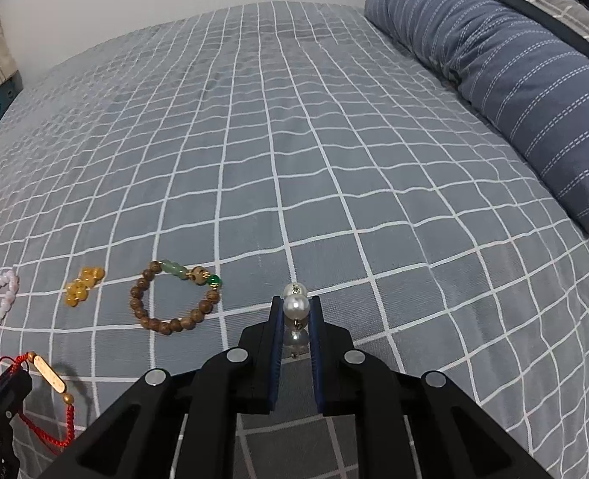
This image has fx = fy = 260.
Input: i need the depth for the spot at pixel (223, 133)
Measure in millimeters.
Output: 274
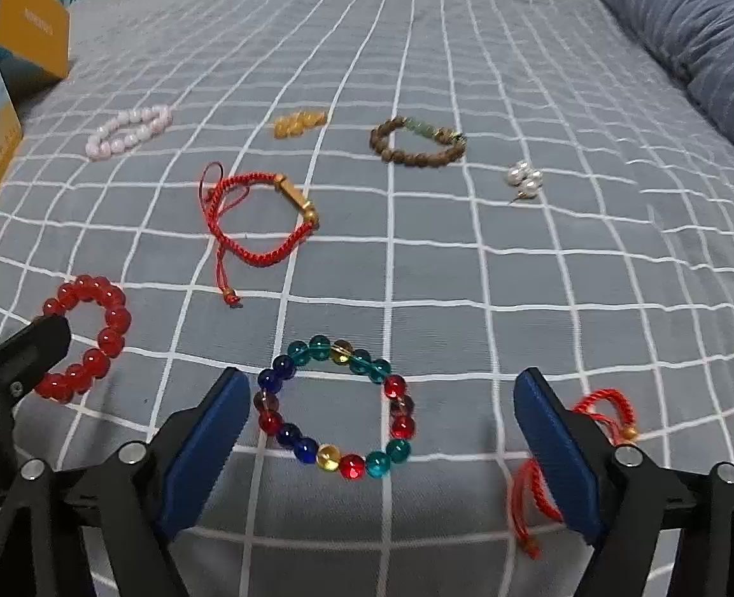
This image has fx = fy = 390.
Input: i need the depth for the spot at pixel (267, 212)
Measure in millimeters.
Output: 210
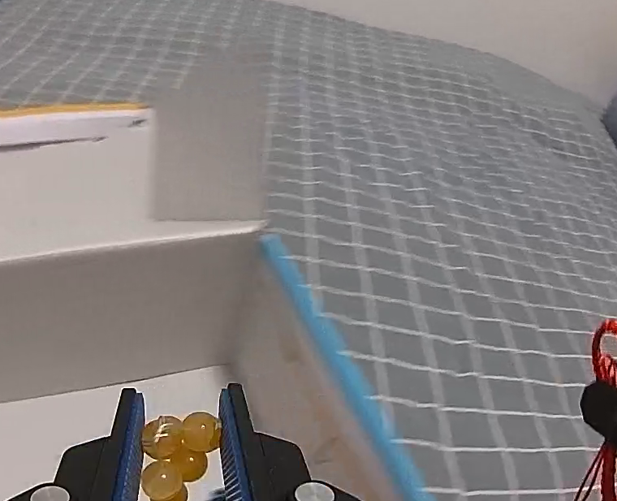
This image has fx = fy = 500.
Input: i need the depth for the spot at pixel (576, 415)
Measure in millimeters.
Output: 392
